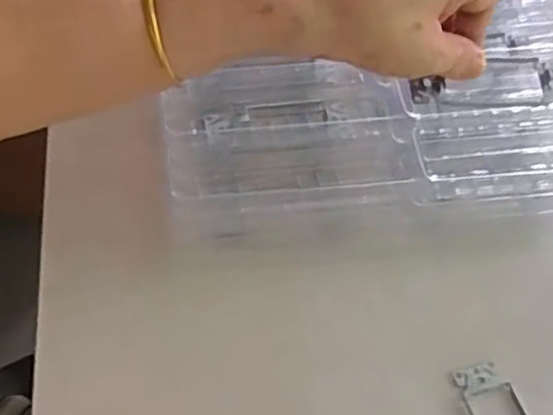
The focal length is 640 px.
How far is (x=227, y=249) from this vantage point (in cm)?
49.1

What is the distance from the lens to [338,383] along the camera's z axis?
0.46 metres

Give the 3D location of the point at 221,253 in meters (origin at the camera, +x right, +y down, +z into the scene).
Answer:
(-0.044, 0.036, 0.490)

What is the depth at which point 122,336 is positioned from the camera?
1.530 ft

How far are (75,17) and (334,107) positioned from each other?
0.22 m

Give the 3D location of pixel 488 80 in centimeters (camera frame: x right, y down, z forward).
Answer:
(16.1, -9.7, 52.5)

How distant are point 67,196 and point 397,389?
279 millimetres

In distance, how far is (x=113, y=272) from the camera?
0.48 metres

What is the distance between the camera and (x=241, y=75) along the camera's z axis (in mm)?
492

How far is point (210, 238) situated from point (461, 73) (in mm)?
208

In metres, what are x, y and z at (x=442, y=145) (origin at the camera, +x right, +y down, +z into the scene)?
(0.118, -0.044, 0.487)

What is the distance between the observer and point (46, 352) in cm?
44.8

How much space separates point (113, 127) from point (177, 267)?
11.7 centimetres

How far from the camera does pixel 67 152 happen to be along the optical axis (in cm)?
47.1

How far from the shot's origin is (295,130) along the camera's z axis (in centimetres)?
48.4

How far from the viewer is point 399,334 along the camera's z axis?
47.5 cm

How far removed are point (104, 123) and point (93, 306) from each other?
0.14m
